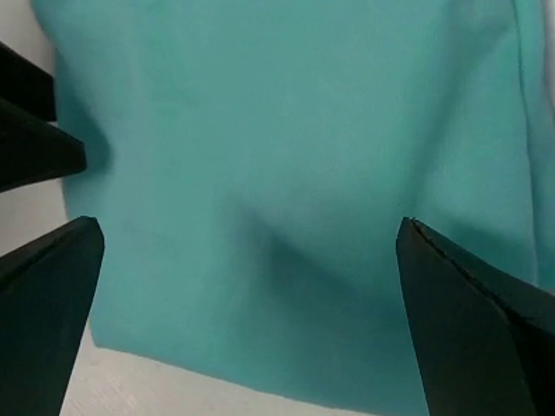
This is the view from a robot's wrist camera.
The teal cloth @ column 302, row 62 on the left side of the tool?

no

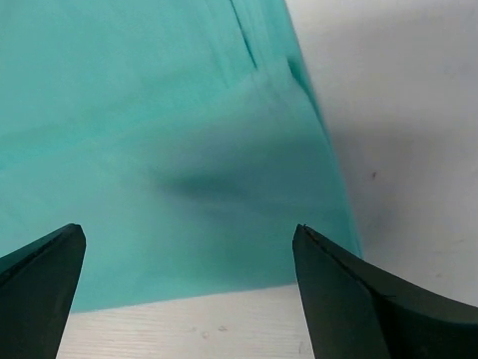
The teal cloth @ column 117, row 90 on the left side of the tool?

yes

